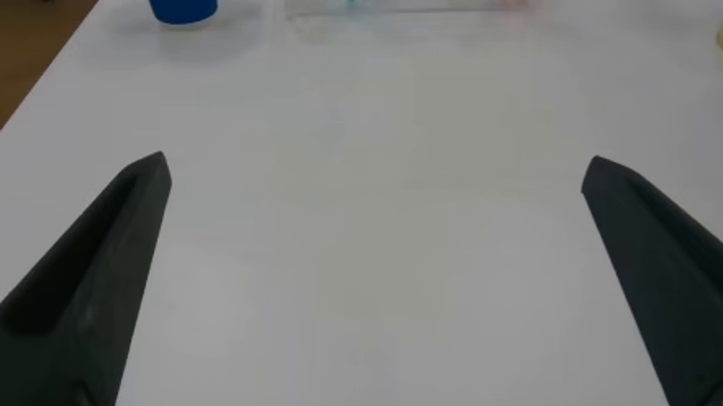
Prompt: Along the optical axis, what's the offset from pixel (240, 290) to pixel (477, 175)?
Response: 2.5 inches

Prompt: Along the optical axis, what's the offset from pixel (222, 377) to pixel (369, 205)?
Response: 3.1 inches

Prompt: Along the optical axis, what's the offset from pixel (425, 310) to pixel (236, 182)?
Response: 2.5 inches

